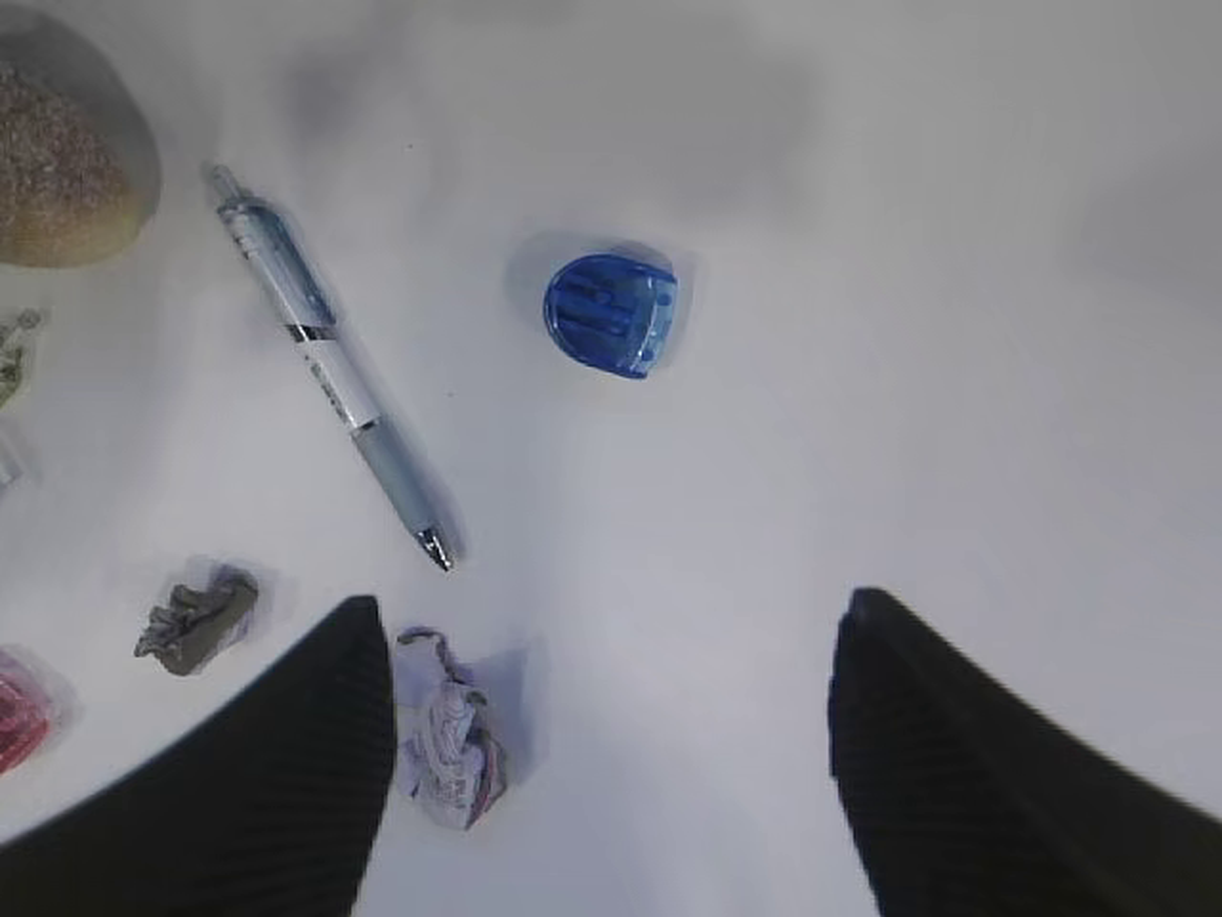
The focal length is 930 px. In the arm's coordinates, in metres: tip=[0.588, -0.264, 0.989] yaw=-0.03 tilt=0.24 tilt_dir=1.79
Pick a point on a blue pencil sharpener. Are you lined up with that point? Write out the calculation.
Blue pencil sharpener: pixel (608, 304)
Going straight down, the gripper lands at: (630, 384)
Gap right in the image: about -0.007 m
Gap up in the image: about 0.027 m
Image right, in the arm's axes = (cos(yaw), sin(yaw)) = (cos(-0.03), sin(-0.03)) = (1.000, -0.030)
Image up, in the arm's axes = (-sin(yaw), cos(yaw)) = (0.030, 1.000)
Move = gap right * image right + gap up * image up = -0.007 * (1.000, -0.030) + 0.027 * (0.030, 1.000) = (-0.006, 0.027) m
Goal = tip + move = (0.588, -0.264) + (-0.006, 0.027) = (0.582, -0.237) m
Length of the move = sqrt((-0.006)^2 + 0.027^2) = 0.028 m
Lined up (within 0.02 m)? 0.028 >= 0.02, so no
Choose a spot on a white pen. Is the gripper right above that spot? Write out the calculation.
White pen: pixel (252, 220)
Going straight down, the gripper lands at: (630, 384)
Gap right in the image: about -0.121 m
Gap up in the image: about 0.053 m
Image right, in the arm's axes = (cos(yaw), sin(yaw)) = (cos(-0.03), sin(-0.03)) = (1.000, -0.030)
Image up, in the arm's axes = (-sin(yaw), cos(yaw)) = (0.030, 1.000)
Move = gap right * image right + gap up * image up = -0.121 * (1.000, -0.030) + 0.053 * (0.030, 1.000) = (-0.119, 0.057) m
Goal = tip + move = (0.588, -0.264) + (-0.119, 0.057) = (0.469, -0.207) m
Length of the move = sqrt((-0.119)^2 + 0.057^2) = 0.132 m
Lined up (within 0.02 m)? 0.132 >= 0.02, so no
